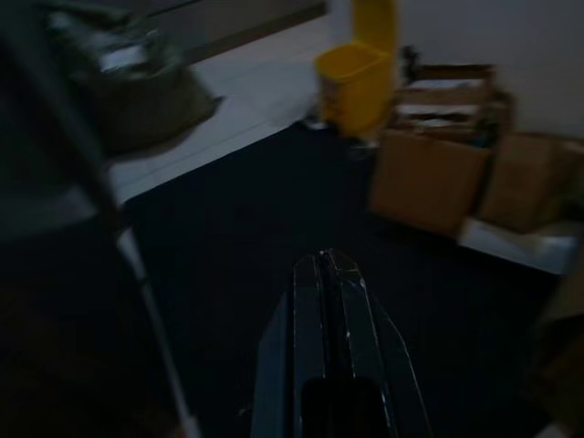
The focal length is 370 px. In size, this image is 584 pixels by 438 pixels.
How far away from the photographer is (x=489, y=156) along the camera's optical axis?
2.854ft

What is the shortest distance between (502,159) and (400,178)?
0.240 meters

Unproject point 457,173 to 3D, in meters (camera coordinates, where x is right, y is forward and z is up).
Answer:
(0.392, 0.904, 0.109)

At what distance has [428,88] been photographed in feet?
2.978

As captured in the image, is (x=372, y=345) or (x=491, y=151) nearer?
(x=372, y=345)

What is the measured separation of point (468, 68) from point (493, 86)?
7.9cm

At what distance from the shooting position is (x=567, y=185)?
0.874 meters

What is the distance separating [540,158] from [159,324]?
102.7cm

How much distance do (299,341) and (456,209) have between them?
0.950 meters

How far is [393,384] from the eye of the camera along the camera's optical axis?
0.218 feet

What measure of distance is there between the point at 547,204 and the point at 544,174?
0.088 metres

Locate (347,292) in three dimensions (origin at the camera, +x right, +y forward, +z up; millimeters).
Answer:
(11, 82, -16)

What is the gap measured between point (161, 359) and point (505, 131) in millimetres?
1026

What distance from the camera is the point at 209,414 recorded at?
2.769ft

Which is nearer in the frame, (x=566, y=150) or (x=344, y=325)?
(x=344, y=325)

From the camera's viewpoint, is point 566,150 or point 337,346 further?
point 566,150

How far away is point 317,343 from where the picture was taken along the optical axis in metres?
0.073

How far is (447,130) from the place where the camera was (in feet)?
2.923

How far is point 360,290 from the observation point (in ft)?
0.273

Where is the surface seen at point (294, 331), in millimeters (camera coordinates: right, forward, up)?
(0, 76, -23)

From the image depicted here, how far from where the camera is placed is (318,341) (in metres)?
0.074
